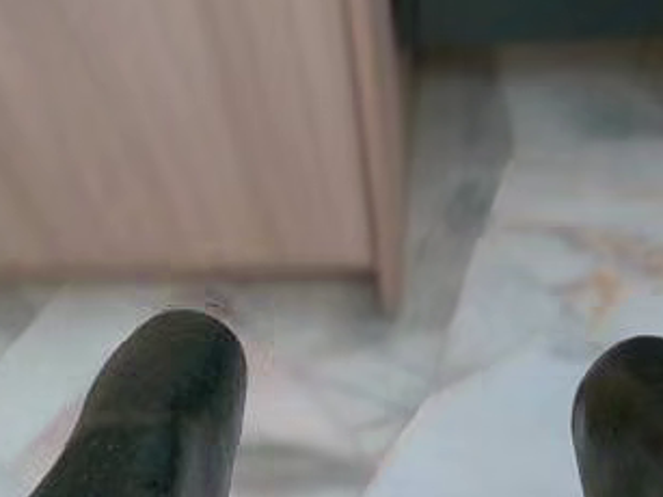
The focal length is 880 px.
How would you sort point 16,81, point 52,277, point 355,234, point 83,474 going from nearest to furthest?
point 83,474 → point 16,81 → point 355,234 → point 52,277

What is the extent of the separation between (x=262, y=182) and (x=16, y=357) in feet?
1.210

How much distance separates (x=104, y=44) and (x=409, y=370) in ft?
1.401

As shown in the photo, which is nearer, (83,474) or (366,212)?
(83,474)

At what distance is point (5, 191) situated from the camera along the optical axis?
2.730 feet

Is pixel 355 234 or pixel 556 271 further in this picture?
pixel 556 271

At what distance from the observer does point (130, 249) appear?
2.890 ft

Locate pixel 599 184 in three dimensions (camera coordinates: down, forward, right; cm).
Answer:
(-7.3, 102.5, 31.2)

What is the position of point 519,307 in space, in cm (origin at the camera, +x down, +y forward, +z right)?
(6.4, 92.5, 19.9)

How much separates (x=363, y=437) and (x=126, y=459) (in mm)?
795

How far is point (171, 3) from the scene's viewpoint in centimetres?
65.5

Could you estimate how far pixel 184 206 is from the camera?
826 mm

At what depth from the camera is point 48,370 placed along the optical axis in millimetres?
932

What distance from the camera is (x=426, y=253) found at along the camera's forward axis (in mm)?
987

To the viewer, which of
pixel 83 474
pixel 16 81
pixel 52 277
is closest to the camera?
pixel 83 474

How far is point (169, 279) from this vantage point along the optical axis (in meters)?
0.966

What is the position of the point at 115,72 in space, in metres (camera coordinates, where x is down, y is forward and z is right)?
(-0.137, 0.710, -0.171)

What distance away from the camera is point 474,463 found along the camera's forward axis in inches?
31.99

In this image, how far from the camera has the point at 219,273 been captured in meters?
0.923

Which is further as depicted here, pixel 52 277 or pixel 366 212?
pixel 52 277

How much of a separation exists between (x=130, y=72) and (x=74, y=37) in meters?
0.048

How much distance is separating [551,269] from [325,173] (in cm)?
31.4

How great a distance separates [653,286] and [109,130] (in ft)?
1.877
